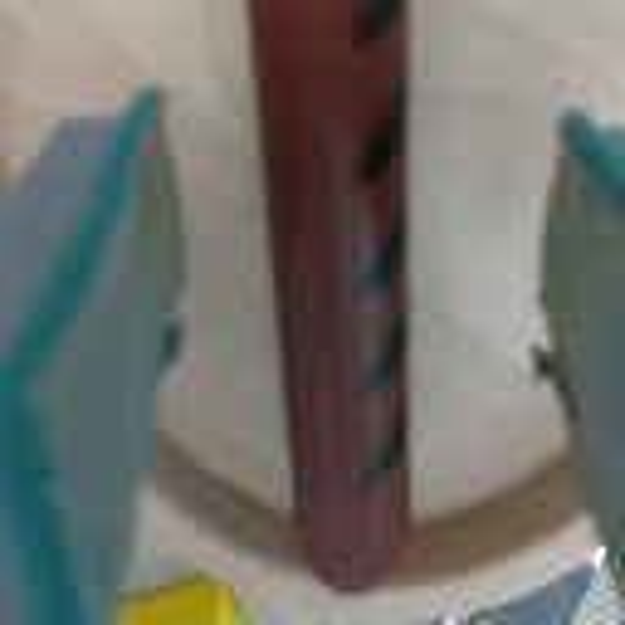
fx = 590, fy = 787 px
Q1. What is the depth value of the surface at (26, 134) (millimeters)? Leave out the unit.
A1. 88

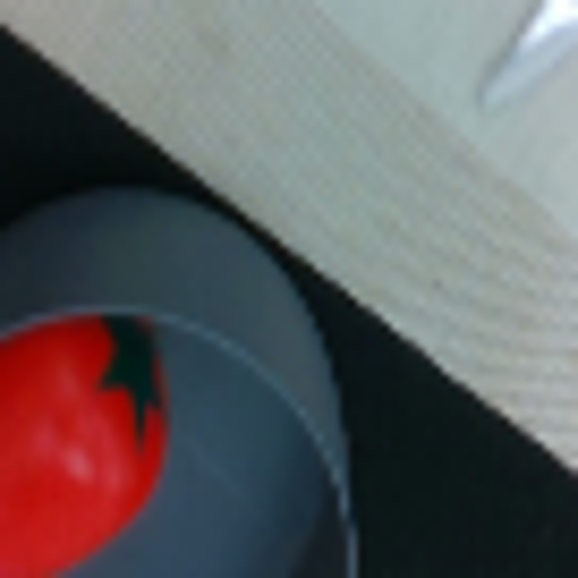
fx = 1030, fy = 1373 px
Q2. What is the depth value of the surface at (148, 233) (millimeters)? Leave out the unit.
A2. 252

